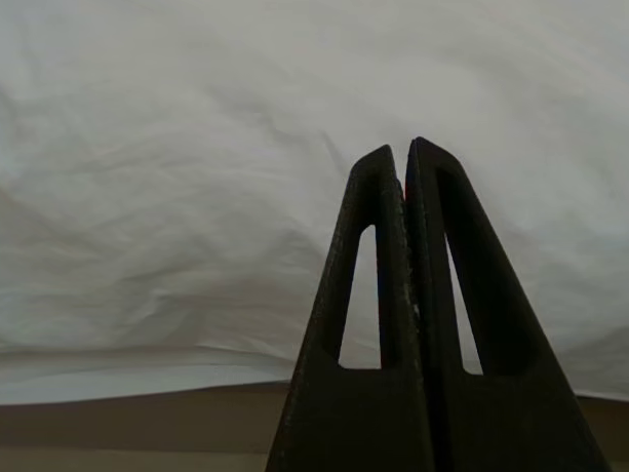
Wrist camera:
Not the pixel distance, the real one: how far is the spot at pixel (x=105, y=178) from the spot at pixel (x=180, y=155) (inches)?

I'd say 2 inches.

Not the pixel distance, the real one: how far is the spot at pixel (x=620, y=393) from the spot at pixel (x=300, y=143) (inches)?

I'd say 10 inches.

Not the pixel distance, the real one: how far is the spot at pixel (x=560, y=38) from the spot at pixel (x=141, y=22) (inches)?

I'd say 9 inches.

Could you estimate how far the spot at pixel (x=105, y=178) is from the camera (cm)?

About 37 centimeters.

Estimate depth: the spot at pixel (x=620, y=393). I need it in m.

Depth: 0.43 meters.

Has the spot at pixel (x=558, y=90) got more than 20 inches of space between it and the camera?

no

